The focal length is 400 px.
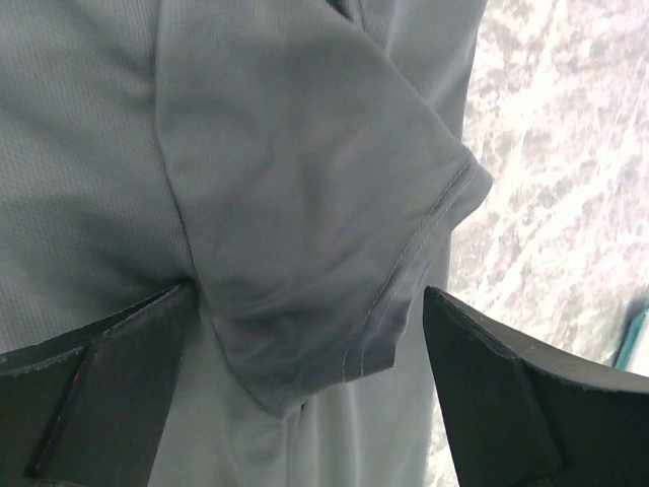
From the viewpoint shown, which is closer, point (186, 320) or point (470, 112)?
point (186, 320)

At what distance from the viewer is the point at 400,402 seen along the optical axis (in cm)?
22.4

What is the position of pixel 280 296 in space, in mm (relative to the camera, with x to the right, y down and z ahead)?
(-17, 20, 154)

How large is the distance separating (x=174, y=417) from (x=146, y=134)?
10.4cm

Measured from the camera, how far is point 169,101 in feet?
0.411

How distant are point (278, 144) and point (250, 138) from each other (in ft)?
0.035

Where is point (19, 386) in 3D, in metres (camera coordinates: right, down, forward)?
(-0.050, 0.023, 0.065)

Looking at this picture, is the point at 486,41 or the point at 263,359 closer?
the point at 263,359

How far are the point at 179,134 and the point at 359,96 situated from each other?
6.8 centimetres

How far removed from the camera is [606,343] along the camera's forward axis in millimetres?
352

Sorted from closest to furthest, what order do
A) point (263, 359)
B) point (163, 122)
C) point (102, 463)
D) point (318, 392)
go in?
point (102, 463) < point (163, 122) < point (263, 359) < point (318, 392)

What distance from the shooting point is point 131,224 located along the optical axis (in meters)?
0.128

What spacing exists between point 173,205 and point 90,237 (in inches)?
1.07

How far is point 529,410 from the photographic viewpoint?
0.072m

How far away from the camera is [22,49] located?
0.108 metres

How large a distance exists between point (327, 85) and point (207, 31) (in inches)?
1.78

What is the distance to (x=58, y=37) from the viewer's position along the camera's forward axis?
111mm

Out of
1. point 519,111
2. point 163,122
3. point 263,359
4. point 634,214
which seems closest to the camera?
point 163,122

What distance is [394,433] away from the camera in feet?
0.749

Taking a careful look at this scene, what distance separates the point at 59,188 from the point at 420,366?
192mm

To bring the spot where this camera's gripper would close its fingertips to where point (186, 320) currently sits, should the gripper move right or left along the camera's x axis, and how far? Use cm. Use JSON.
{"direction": "left", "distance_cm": 4.3}

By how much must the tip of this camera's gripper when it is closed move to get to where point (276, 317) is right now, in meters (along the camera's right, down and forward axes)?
(-0.013, 0.010, 0.008)

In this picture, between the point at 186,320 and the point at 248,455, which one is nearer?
the point at 186,320

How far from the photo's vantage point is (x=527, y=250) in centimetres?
25.8

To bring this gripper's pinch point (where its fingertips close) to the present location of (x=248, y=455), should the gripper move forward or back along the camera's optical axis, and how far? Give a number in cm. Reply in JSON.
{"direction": "forward", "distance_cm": 2.0}

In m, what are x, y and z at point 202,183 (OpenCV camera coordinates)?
(-0.041, -0.021, 0.133)

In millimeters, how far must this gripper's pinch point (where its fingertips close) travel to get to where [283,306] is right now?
13
